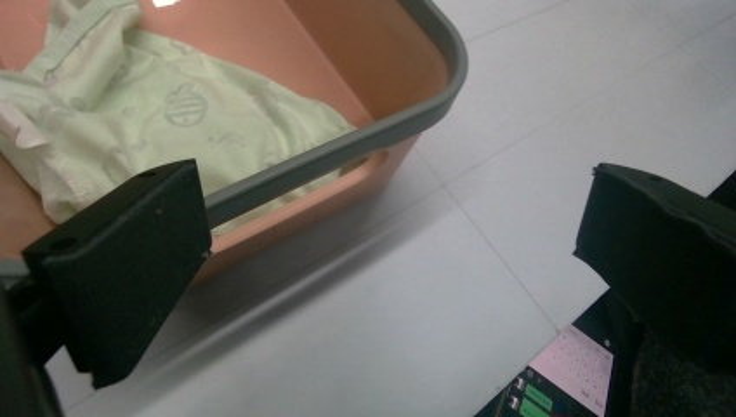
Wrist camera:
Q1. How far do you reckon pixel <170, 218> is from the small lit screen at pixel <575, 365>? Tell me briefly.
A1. Estimated: 0.283 m.

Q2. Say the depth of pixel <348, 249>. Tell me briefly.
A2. Approximately 0.203 m.

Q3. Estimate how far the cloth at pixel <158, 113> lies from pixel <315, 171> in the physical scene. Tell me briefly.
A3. roughly 0.112 m

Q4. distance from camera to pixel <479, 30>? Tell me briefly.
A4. Looks like 0.302 m.

